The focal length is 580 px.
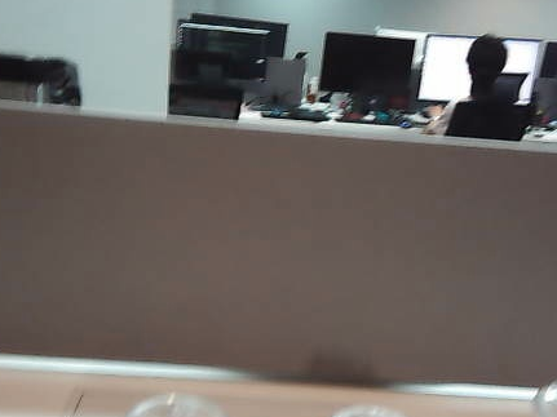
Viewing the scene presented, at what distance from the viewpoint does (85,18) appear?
2.033 meters

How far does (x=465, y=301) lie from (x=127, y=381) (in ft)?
1.479

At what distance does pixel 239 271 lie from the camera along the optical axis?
72.4 centimetres

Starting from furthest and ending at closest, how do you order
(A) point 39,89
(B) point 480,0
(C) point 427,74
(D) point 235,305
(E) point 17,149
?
(B) point 480,0 → (C) point 427,74 → (A) point 39,89 → (D) point 235,305 → (E) point 17,149

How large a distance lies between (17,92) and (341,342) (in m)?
0.814

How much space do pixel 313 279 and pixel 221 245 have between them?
124 millimetres

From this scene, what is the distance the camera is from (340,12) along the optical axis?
18.621 ft

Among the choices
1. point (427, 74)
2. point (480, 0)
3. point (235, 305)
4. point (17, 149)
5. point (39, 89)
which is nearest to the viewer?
point (17, 149)

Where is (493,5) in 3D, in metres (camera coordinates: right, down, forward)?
(1.918, -1.817, 5.559)

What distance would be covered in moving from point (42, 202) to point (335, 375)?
438mm

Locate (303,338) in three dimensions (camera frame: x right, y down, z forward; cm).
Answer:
(3.2, 17.1, 76.3)

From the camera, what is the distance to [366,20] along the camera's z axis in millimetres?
5685

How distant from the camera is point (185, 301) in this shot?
28.86 inches

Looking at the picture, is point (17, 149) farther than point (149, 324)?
No

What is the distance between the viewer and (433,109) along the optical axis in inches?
157.84

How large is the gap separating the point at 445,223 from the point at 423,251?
0.137 ft

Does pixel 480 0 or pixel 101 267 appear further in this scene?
pixel 480 0

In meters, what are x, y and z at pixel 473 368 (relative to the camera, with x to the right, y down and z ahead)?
(0.260, 0.215, 0.795)

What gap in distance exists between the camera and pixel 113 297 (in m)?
0.725

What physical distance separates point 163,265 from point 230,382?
0.638 ft

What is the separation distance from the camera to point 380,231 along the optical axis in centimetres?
72.1

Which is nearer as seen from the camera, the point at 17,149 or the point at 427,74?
the point at 17,149

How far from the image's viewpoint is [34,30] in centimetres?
191.1
